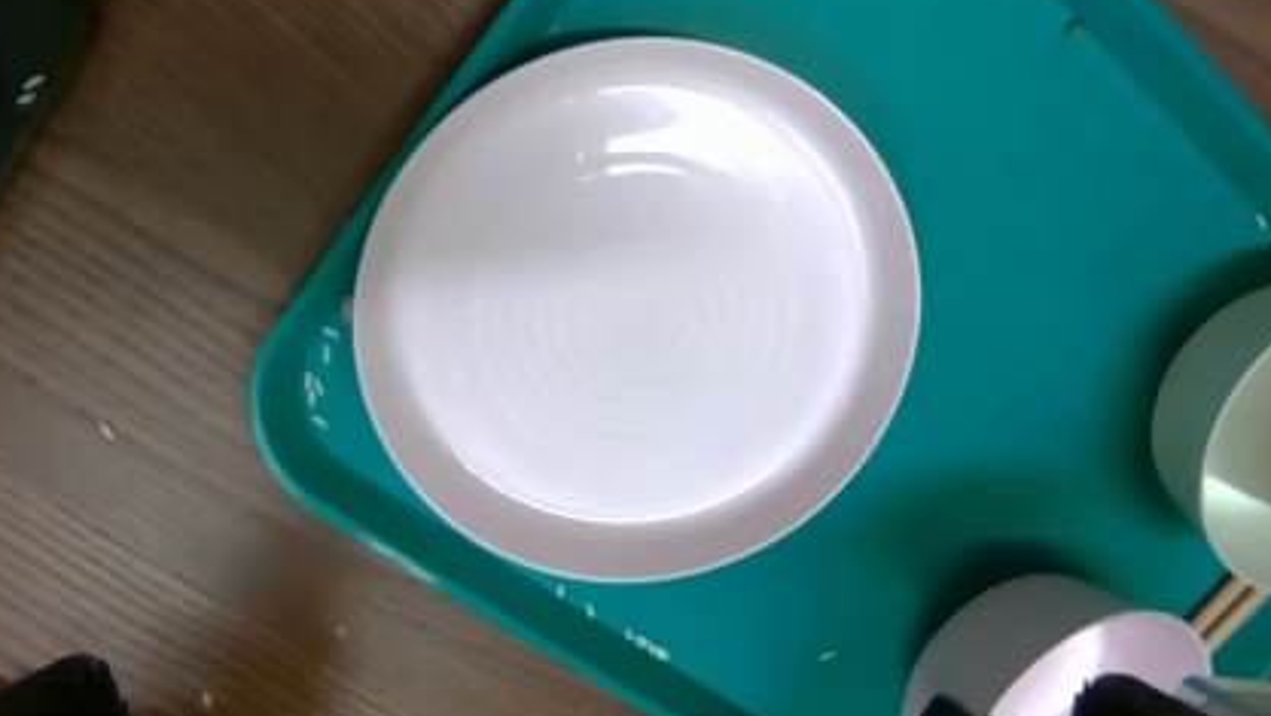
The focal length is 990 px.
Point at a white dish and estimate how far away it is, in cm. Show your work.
Pixel: (641, 284)
Opposite edges: (355, 310), (918, 310)
Size in the image = 918 − 355 = 563 px
Actual size ≈ 19.1 cm
Distance = focal length × actual size / size in the image = 990 × 19.1 / 563 = 33.6 cm
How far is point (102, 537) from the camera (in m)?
0.349
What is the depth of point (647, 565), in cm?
36.3
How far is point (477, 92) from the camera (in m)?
0.301
